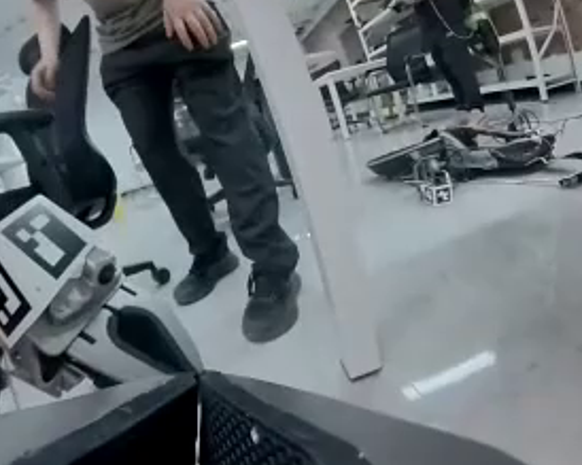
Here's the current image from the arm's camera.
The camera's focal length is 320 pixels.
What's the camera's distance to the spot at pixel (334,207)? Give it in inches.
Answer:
I'd say 16.6 in.
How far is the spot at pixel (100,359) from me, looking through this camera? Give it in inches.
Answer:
6.8 in or so.
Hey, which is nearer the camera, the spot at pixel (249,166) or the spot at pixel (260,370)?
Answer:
That's the spot at pixel (260,370).
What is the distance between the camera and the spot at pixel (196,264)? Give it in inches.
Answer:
About 37.2 in from the camera.
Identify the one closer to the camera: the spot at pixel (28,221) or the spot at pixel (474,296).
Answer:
The closer one is the spot at pixel (28,221).
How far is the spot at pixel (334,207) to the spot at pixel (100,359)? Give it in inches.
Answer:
The distance is about 12.7 in.
